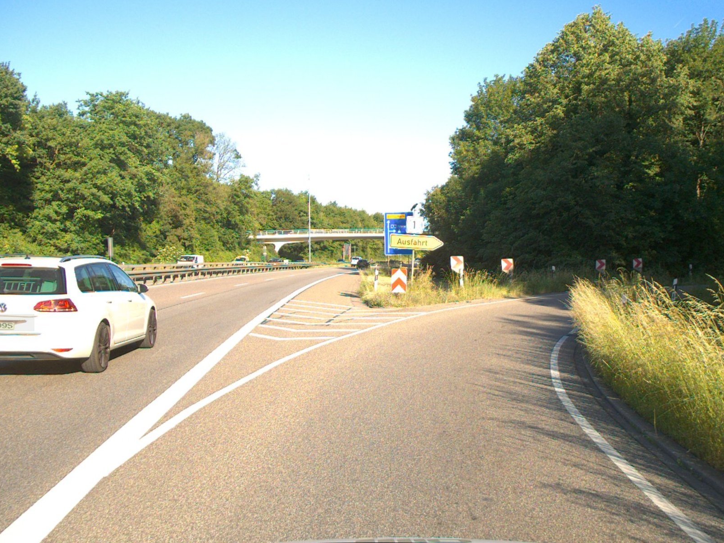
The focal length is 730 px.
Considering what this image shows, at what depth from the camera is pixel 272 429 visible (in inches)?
265

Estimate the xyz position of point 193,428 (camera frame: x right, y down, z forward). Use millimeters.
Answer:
(-1543, 1371, 6746)

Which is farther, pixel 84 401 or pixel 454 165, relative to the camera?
pixel 454 165

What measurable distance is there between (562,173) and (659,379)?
3875cm

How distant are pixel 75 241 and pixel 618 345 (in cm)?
7178

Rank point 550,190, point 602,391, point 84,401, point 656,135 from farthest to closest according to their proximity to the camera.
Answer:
1. point 656,135
2. point 550,190
3. point 602,391
4. point 84,401

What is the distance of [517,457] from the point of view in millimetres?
6058

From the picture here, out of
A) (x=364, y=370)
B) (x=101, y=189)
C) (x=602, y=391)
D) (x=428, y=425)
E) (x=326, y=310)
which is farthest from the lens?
(x=101, y=189)

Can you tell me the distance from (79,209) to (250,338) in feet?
209

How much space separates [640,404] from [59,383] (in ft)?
20.9

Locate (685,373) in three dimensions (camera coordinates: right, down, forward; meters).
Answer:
(2.85, 0.86, 6.40)

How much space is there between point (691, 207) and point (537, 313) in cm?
2412

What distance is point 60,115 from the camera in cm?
7923

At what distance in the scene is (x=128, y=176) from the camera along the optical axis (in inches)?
3052

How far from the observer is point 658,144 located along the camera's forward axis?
1718 inches

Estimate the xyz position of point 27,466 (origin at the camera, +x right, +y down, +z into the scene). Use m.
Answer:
(-2.47, 1.38, 5.46)

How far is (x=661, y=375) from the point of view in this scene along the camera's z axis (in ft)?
22.7

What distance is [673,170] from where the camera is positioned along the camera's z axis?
1838 inches

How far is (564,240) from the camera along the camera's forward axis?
4753 centimetres

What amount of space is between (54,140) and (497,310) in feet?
198

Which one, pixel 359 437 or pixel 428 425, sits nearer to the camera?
pixel 359 437

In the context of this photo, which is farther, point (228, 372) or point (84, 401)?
point (228, 372)

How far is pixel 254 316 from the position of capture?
1870 centimetres
